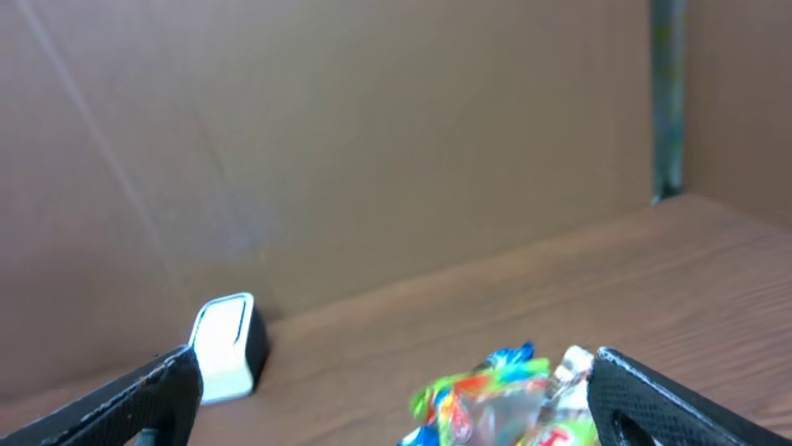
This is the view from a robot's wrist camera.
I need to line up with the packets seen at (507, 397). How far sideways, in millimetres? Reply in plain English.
The off-center distance of the packets seen at (507, 397) from the gripper centerline is 99 millimetres right.
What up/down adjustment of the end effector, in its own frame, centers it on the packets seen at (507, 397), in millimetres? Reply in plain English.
The up/down move of the end effector in its own frame that lines it up with the packets seen at (507, 397) is 210 millimetres down.
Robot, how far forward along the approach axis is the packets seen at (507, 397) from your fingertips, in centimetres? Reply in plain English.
In the pointing direction, the distance still to close between the jaws and the packets seen at (507, 397) is 18.0 centimetres.
